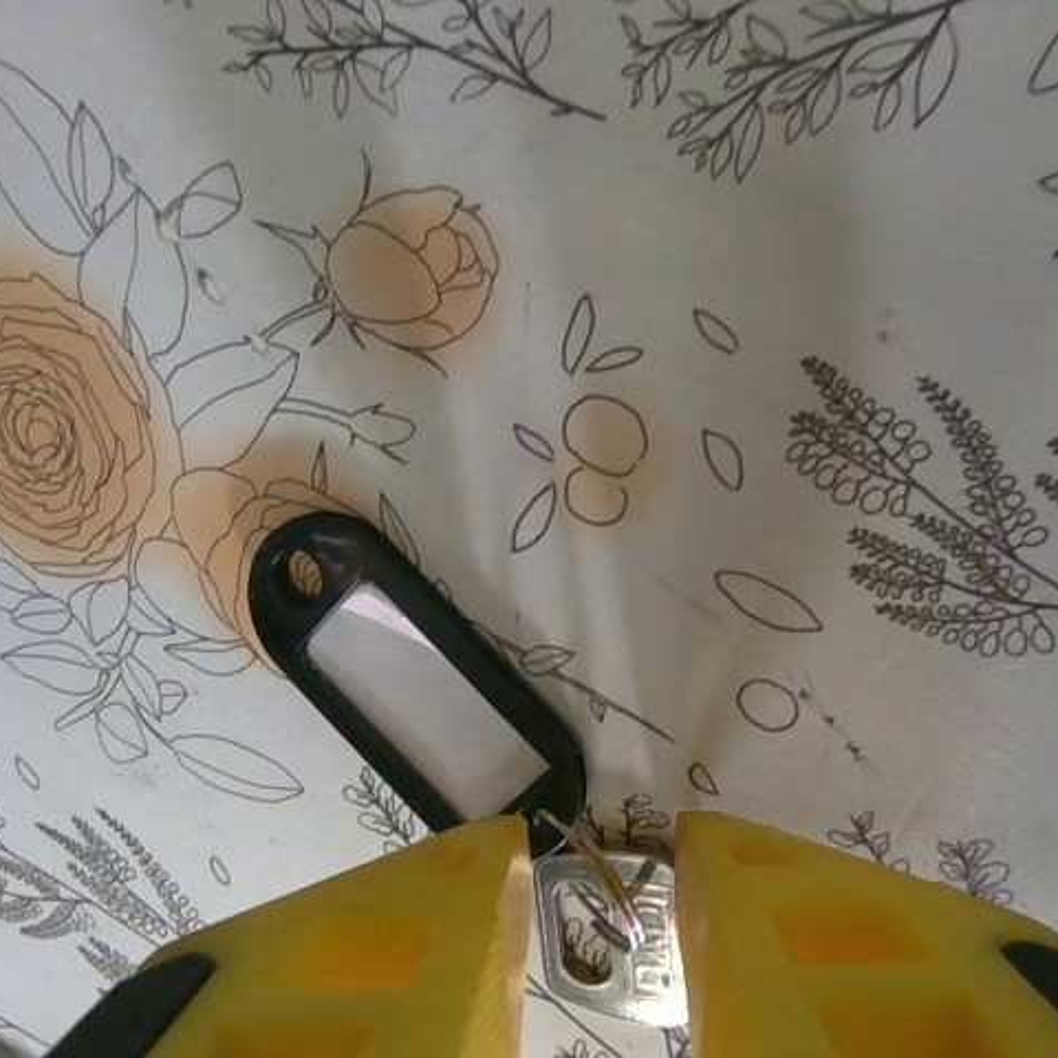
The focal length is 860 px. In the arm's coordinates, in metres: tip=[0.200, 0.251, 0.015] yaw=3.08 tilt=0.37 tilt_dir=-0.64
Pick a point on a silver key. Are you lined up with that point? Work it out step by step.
Silver key: at (620, 964)
Going straight down, the gripper lands at: (615, 832)
Gap right in the image: about 0.000 m
Gap up in the image: about -0.018 m
Image right, in the arm's axes = (cos(yaw), sin(yaw)) = (cos(3.08), sin(3.08)) = (-0.998, 0.062)
Image up, in the arm's axes = (-sin(yaw), cos(yaw)) = (-0.062, -0.998)
Move = gap right * image right + gap up * image up = 0.000 * (-0.998, 0.062) + (-0.018) * (-0.062, -0.998) = (0.001, 0.018) m
Target = tip + move = (0.200, 0.251) + (0.001, 0.018) = (0.201, 0.269) m
Length of the move = sqrt(0.001^2 + 0.018^2) = 0.018 m
Lined up (within 0.02 m)? 0.018 < 0.02, so yes
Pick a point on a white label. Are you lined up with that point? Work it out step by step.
White label: at (422, 662)
Going straight down, the gripper lands at: (615, 832)
Gap right in the image: about -0.023 m
Gap up in the image: about 0.019 m
Image right, in the arm's axes = (cos(yaw), sin(yaw)) = (cos(3.08), sin(3.08)) = (-0.998, 0.062)
Image up, in the arm's axes = (-sin(yaw), cos(yaw)) = (-0.062, -0.998)
Move = gap right * image right + gap up * image up = -0.023 * (-0.998, 0.062) + 0.019 * (-0.062, -0.998) = (0.022, -0.020) m
Target = tip + move = (0.200, 0.251) + (0.022, -0.020) = (0.222, 0.231) m
Length of the move = sqrt(0.022^2 + (-0.020)^2) = 0.030 m
Lined up (within 0.02 m)? 0.030 >= 0.02, so no
